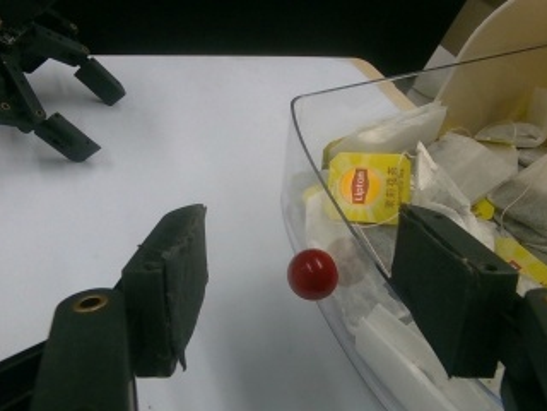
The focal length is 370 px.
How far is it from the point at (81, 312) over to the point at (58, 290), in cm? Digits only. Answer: 18.7
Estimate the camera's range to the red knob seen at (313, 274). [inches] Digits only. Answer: 4.9
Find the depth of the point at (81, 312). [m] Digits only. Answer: 0.062
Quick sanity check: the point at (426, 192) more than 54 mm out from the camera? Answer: Yes
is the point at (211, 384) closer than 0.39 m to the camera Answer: Yes
